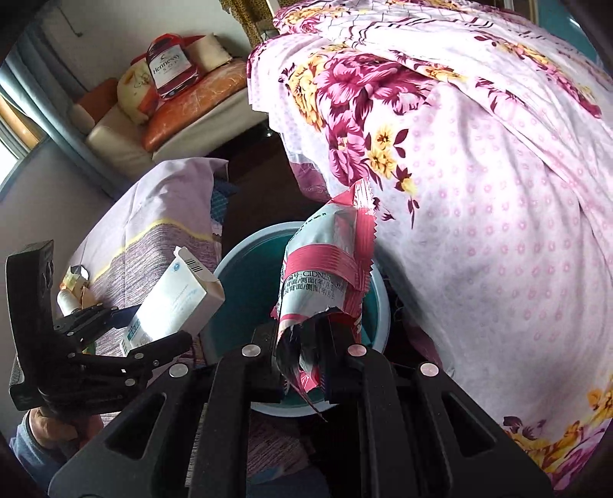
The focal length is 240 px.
1. Looking at this photo, is the pink-and-silver snack wrapper @ (326, 272) or pixel (225, 204) farther from where the picture was taken?
pixel (225, 204)
2. Can you see whether the beige sofa @ (127, 134) or pixel (449, 193) is farther from the camera?
beige sofa @ (127, 134)
3. Estimate the distance that separates the pink-and-silver snack wrapper @ (326, 272) and the beige sofa @ (127, 134). Report lengths in centimeters. Digits only.
127.9
4. Depth to pixel (181, 285), please. Report lengths in centimeters. Digits only.
17.3
